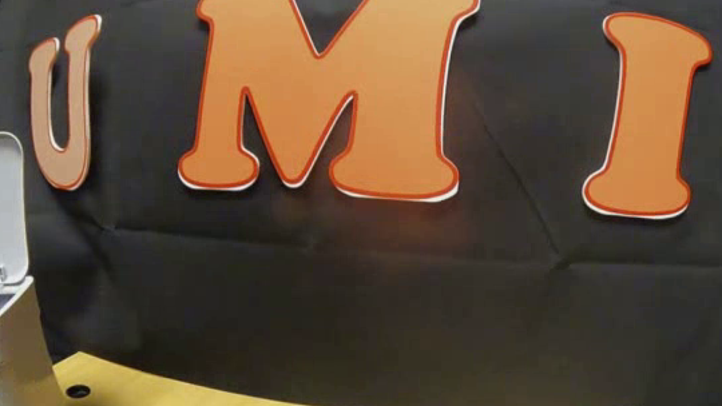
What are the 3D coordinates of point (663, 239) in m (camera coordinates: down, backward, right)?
(0.045, -0.425, 0.365)

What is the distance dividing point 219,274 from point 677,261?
59.6 centimetres

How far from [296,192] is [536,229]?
283 mm

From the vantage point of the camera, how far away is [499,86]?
44.7 cm

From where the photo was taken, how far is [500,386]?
0.508 m

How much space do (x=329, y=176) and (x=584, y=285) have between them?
0.338 metres

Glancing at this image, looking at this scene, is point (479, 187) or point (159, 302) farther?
point (159, 302)

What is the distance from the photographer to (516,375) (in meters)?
0.499

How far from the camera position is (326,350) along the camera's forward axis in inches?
21.32

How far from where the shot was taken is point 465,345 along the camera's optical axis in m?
0.502

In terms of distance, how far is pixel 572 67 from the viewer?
43.0cm

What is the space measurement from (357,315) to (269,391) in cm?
22.1

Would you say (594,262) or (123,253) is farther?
(123,253)

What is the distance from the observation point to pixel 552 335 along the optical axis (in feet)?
1.560

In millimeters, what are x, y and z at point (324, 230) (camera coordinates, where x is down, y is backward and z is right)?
(35, -503, -44)

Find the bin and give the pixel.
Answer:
[10, 365]

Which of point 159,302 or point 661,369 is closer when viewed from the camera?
point 661,369

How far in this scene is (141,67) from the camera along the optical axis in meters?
0.536
